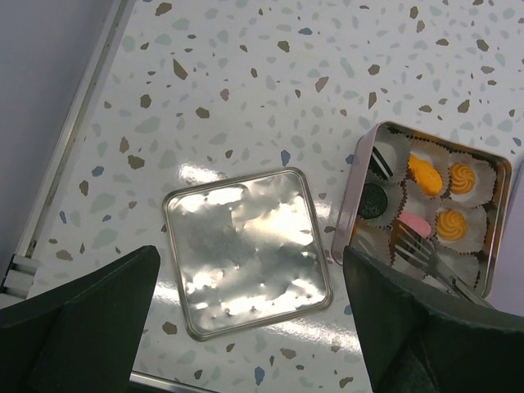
The position of the cookies at (425, 173), relative to the open square tin at (348, 213) in the camera's left/right, up/down and forward/back directions, is 103 mm to the right, 49 mm up and 17 mm forward.
Since the shiny lid won't move, the open square tin at (348, 213) must go to the left in the image to meet it.
The vertical direction in the picture that takes the shiny lid to the cookies is up.
